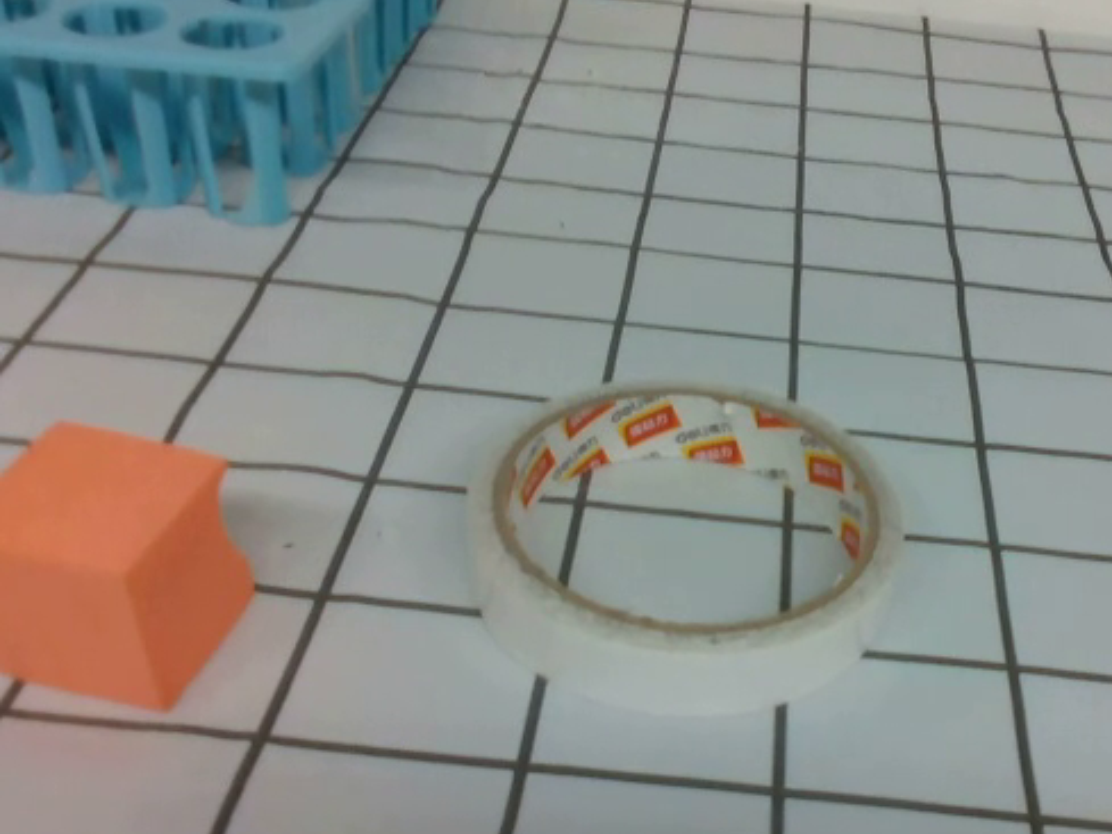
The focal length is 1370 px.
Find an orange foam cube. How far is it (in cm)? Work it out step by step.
Pixel: (112, 566)
Edge pixels: (92, 694), (148, 439)
Span in the image = sqrt((148 - 92)**2 + (694 - 439)**2) = 261 px
Actual span ~ 4.9 cm
Distance from the camera = focal length * actual span / span in the image = 1370 * 4.9 / 261 = 25.7 cm
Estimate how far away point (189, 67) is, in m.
0.364
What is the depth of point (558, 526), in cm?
31.0
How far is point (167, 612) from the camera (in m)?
0.252
